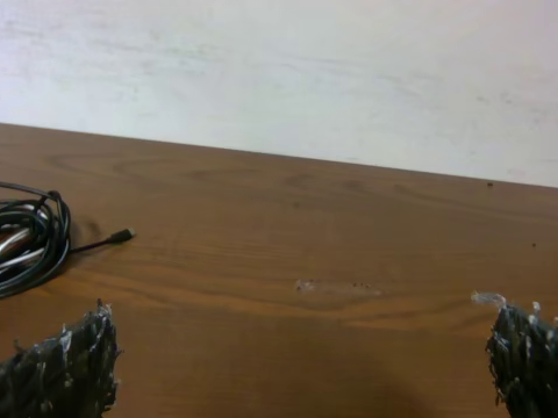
deeper object, pixel (117, 194) vs pixel (107, 293): pixel (117, 194)
pixel (453, 314)–pixel (274, 135) distance: 37 cm
pixel (316, 242) camera distance: 42 cm
Euclidean distance pixel (107, 293) to pixel (443, 189): 48 cm
pixel (279, 236) distance to camera: 42 cm
range pixel (316, 242) to pixel (279, 236): 4 cm
depth of pixel (443, 189): 57 cm
